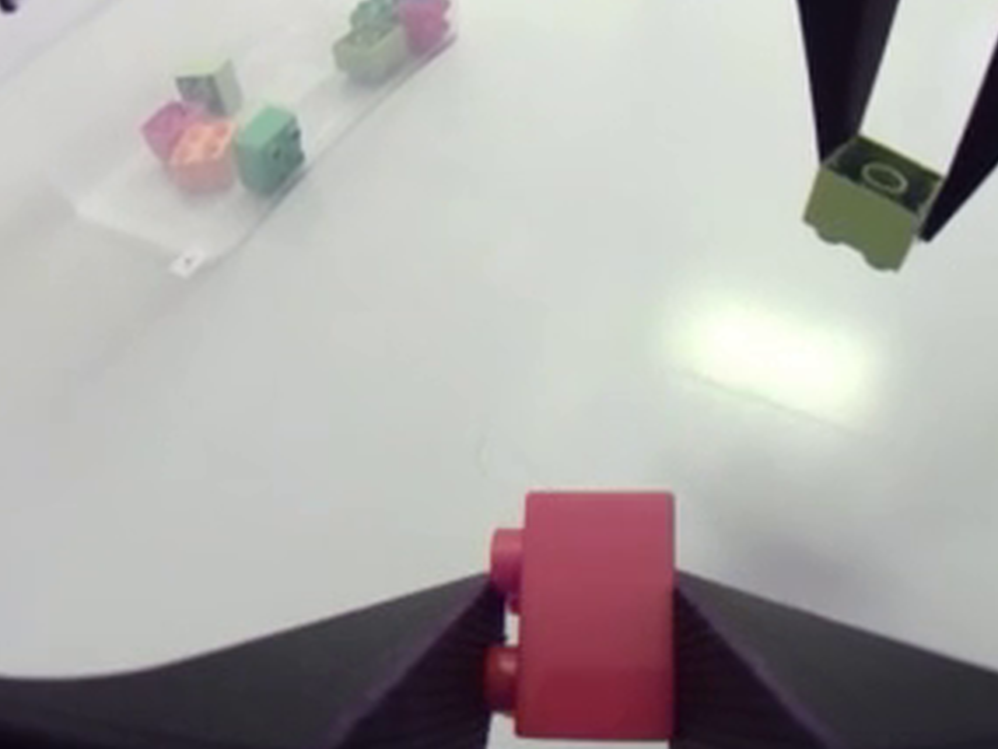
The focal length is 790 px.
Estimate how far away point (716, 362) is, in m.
0.302
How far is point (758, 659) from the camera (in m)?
0.066
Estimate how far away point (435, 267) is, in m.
0.340
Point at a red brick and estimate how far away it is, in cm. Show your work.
Location: (586, 614)
Edges: (579, 491), (579, 740)
Size in the image = 740 - 491 = 249 px
Physical size ≈ 3.2 cm
Distance = focal length · physical size / size in the image = 790 · 3.2 / 249 = 10.2 cm
